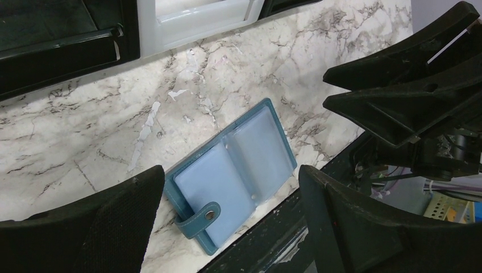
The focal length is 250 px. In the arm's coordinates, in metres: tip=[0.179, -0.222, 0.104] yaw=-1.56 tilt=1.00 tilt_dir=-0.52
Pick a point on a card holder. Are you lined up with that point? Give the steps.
Card holder: at (231, 174)
Spot straight below the gripper: (168, 155)
Error right in the image ≈ 0.064 m
Error up in the image ≈ -0.025 m
Image right, in the arm's axes = (cos(yaw), sin(yaw)) = (cos(-1.56), sin(-1.56)) = (0.011, -1.000)
Image up, in the arm's axes = (-sin(yaw), cos(yaw)) = (1.000, 0.011)
Move = error right * image right + error up * image up = 0.064 * (0.011, -1.000) + (-0.025) * (1.000, 0.011) = (-0.024, -0.064) m
Target = tip + move = (0.179, -0.222) + (-0.024, -0.064) = (0.155, -0.286) m
Distance to move = sqrt((-0.024)^2 + (-0.064)^2) = 0.068 m
Lined up (within 0.02 m)? 0.068 >= 0.02, so no
